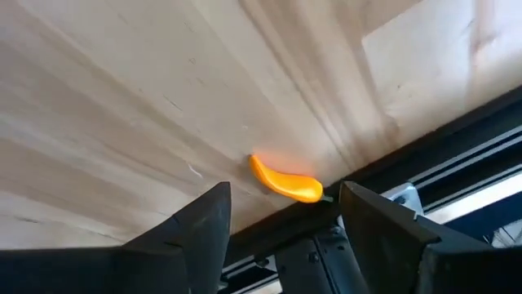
- fingertip approach offset of the dark rail near column 457, row 155: 5 centimeters
- the dark rail near column 457, row 155 left-right relation to gripper: right
- jaw tip to the orange pepper near column 285, row 181 distance: 5 centimeters
